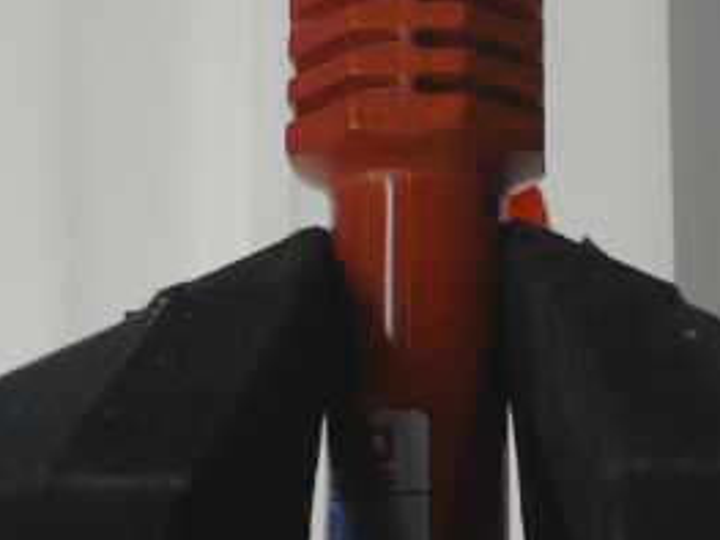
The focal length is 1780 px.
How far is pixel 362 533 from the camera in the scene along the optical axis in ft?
0.502

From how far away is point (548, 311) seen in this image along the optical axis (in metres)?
0.126

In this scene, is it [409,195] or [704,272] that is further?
[704,272]

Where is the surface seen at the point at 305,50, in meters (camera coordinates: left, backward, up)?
(0.005, -0.159, 0.020)

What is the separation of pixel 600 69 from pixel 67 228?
0.084 metres

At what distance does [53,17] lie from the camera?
0.908 ft

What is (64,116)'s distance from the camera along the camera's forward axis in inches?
10.83

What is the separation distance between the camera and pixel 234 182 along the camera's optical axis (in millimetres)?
274

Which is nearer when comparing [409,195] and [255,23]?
[409,195]

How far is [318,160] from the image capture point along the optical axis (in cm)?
15.8

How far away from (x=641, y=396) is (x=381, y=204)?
0.059 metres

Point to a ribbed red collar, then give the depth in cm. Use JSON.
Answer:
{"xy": [412, 50], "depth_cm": 15.4}

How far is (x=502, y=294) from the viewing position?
15.6cm

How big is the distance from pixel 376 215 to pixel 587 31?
11.6cm

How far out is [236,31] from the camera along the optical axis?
276mm

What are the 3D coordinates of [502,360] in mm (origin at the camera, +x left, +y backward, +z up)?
(-12, -156, -8)

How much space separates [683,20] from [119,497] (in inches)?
8.16
